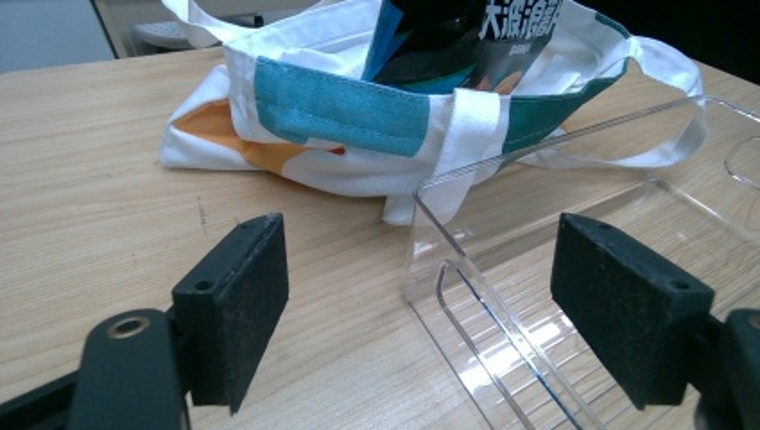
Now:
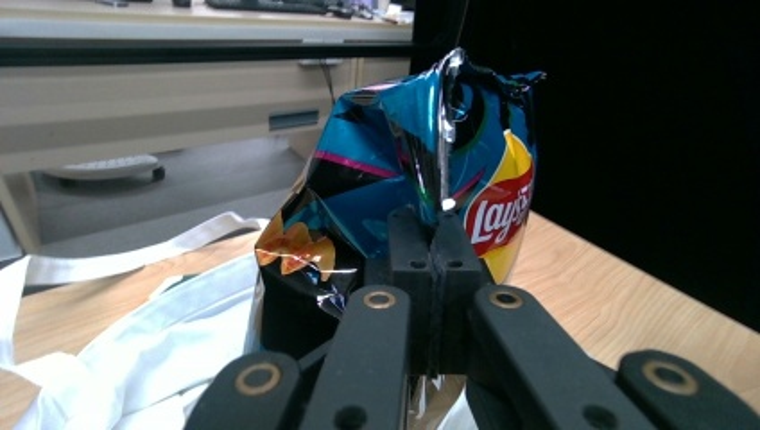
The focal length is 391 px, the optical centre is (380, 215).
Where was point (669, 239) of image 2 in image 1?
out of view
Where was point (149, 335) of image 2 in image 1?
[287, 49]
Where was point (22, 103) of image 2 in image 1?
out of view
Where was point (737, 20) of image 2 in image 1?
out of view
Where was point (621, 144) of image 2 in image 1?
out of view
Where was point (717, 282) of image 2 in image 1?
out of view
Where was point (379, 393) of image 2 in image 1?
on the gripper
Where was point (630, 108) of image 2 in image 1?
out of view
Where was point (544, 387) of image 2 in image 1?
on the gripper
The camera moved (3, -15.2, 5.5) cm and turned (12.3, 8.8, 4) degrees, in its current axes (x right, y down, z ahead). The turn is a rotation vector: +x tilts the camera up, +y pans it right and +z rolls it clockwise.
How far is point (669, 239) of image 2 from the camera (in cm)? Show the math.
Same point in image 1: out of view, so can't triangulate
Depth ~ 107.9 cm
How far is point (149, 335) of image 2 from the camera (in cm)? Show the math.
Same point in image 1: (287, 49)
Lens distortion: small
With the camera's turn undone = (287, 49) rotated by (-12.3, -8.8, -4) degrees = (220, 144)
Disparity in y = 144 - 335 = -191 px
Pixels from centre = 144 - 215 = -71 px
Depth = (focal length * move down - pixels from centre * move ahead) / disparity = (391 * (-15.2) - (-71) * 5.5) / (-191) = (-5943.2 - (-390.5)) / (-191) = -5552.7 / (-191) = 29.1 cm
